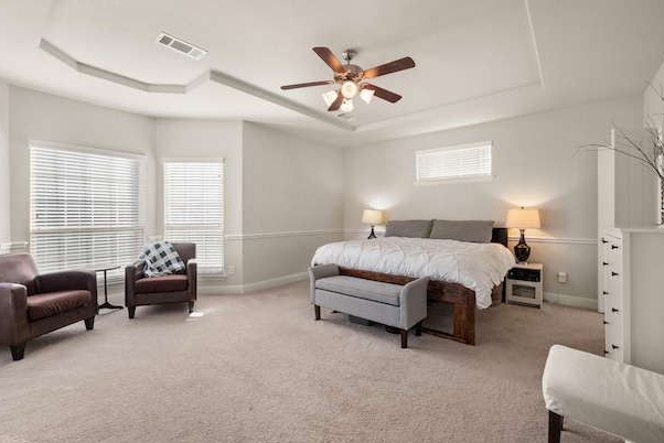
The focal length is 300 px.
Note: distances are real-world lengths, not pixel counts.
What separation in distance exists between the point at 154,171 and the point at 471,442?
5.04 metres

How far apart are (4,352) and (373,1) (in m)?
4.36

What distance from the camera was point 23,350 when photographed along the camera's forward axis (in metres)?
2.57

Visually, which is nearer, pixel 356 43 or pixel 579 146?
pixel 356 43

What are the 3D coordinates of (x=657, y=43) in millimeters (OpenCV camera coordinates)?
(2768, -1519, 2590)

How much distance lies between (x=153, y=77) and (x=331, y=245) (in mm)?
2994

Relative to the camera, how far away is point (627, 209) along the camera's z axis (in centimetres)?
286

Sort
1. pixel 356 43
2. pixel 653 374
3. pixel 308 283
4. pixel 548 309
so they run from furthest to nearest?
pixel 308 283, pixel 548 309, pixel 356 43, pixel 653 374

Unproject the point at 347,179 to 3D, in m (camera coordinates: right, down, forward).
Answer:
(0.34, -0.95, 6.63)

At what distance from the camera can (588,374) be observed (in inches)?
58.4

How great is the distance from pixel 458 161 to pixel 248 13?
13.5ft

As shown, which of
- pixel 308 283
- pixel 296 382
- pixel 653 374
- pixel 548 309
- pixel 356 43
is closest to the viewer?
pixel 653 374

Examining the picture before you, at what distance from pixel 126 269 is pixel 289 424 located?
9.68 ft

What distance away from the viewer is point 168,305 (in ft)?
13.4

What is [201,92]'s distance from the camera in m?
3.55

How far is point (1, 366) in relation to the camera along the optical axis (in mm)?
2416

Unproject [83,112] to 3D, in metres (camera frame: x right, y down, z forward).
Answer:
(-3.35, -1.46, 3.89)

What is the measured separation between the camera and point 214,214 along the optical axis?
4763 mm

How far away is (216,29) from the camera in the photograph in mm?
2463

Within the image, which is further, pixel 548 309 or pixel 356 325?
pixel 548 309

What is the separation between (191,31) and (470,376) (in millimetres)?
3625

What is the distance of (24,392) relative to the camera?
2.06 meters
